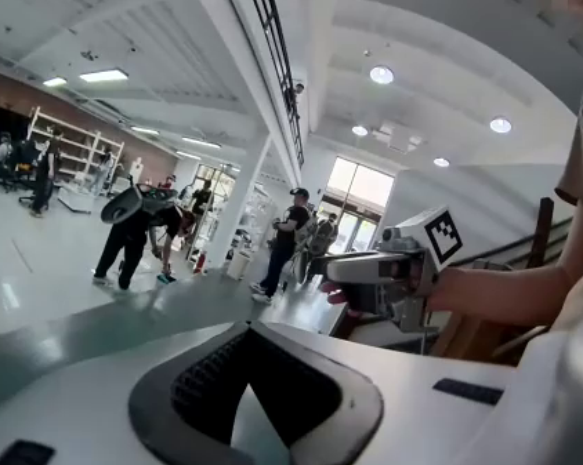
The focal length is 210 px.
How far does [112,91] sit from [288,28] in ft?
13.14

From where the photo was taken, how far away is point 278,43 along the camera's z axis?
252.5cm

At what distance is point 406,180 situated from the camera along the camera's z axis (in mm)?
2050

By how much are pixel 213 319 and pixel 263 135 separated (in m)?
2.73

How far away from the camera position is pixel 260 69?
1.99m

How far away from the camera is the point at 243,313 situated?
224.1 centimetres

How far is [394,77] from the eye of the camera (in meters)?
4.58

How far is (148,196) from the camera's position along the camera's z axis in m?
1.67

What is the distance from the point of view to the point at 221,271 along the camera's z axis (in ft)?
10.70

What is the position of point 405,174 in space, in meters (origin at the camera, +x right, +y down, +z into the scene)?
(1.185, -0.573, 2.052)

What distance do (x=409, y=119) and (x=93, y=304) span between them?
28.154ft

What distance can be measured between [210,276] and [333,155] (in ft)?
22.43

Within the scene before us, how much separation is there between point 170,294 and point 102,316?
806mm

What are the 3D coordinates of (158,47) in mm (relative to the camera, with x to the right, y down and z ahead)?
(-1486, -2262, 1630)

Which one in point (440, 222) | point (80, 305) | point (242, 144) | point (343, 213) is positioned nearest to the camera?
point (440, 222)

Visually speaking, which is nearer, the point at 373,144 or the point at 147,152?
the point at 147,152

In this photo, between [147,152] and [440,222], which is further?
[147,152]

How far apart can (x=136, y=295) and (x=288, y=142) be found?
381.7 cm

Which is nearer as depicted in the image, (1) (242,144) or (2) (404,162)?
(1) (242,144)

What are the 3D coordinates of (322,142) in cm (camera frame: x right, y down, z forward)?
(129.9, -347.1, 784.7)

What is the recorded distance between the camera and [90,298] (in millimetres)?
1458

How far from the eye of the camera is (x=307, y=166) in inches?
311.32

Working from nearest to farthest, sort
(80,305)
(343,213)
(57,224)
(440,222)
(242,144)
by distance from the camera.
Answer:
1. (440,222)
2. (80,305)
3. (57,224)
4. (242,144)
5. (343,213)
